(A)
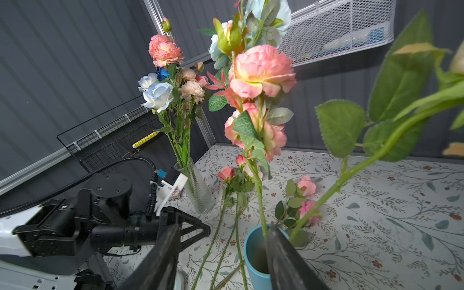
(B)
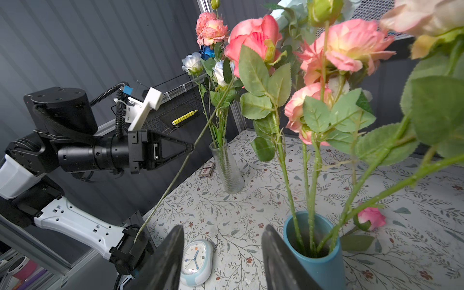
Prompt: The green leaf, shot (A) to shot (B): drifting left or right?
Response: Left

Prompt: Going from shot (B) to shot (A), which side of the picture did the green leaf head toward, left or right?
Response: Right

